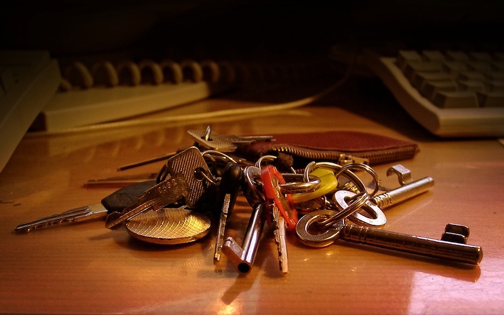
> By what amount is the point at (455,99) deeper than the dark key near (92,209)?
0.103 metres
> Say the depth of the keyboard key near (455,99).
0.399 metres
> What's the distance to the pile of keys near (270,202) from the camera position?
0.278 metres
> depth of the metal key ring near (356,198)
0.289 metres
> Check whether the point at (24,78) lies at a greater depth than the red plastic key tag near (277,195). (yes/no)
Yes
